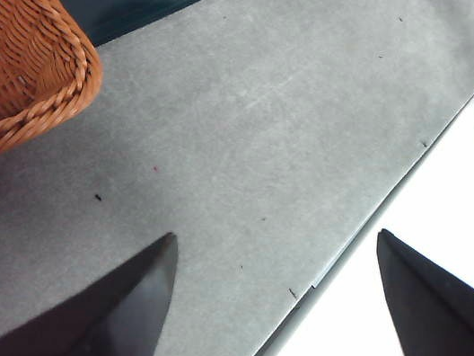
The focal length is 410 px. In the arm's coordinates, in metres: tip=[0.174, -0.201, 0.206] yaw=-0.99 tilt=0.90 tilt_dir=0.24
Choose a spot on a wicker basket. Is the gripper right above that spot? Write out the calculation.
Wicker basket: at (43, 71)
Spot straight below the gripper: (176, 305)
Gap right in the image ≈ -0.106 m
Gap up in the image ≈ 0.133 m
Image right, in the arm's axes = (cos(yaw), sin(yaw)) = (cos(-0.99), sin(-0.99)) = (0.549, -0.836)
Image up, in the arm's axes = (-sin(yaw), cos(yaw)) = (0.836, 0.549)
Move = gap right × image right + gap up × image up = -0.106 × (0.549, -0.836) + 0.133 × (0.836, 0.549) = (0.053, 0.162) m
New position = tip + move = (0.174, -0.201) + (0.053, 0.162) = (0.227, -0.039) m
Length of the move = √(0.053² + 0.162²) = 0.170 m
Lined up (within 0.02 m)? 0.170 ≥ 0.02, so no
